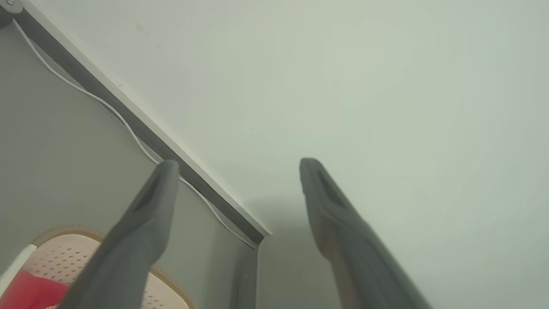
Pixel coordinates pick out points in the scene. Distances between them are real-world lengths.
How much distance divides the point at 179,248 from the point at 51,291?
1.059ft

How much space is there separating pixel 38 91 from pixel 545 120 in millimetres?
1078

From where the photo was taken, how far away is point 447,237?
949 mm

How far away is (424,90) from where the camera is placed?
0.66m

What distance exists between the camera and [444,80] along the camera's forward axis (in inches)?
25.37

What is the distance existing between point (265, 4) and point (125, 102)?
1.281 feet

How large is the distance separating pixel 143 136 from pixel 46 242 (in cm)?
44.9

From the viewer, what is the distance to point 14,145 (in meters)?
0.47

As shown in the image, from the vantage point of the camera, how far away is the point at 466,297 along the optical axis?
1167 millimetres

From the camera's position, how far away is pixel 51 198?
0.49 meters

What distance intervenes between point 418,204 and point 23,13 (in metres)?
1.06

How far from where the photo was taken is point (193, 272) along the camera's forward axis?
2.321 feet

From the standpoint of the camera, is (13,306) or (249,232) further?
(249,232)

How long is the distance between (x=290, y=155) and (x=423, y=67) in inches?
13.70

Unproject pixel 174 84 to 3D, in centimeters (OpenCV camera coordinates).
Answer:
(-22.5, -16.0, 66.3)

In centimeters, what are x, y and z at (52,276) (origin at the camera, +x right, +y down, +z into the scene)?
(-32.9, 18.2, 41.5)

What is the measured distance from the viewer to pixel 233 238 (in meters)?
0.91

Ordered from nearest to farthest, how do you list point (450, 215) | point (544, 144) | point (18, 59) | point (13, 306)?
point (13, 306) < point (18, 59) < point (544, 144) < point (450, 215)

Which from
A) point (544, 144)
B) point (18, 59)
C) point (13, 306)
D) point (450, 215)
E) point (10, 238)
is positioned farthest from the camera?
point (450, 215)

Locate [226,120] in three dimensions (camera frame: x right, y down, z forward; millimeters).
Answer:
(-116, -83, 722)

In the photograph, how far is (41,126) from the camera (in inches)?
20.92

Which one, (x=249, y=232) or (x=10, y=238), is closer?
(x=10, y=238)

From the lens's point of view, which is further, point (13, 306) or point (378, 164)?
point (378, 164)
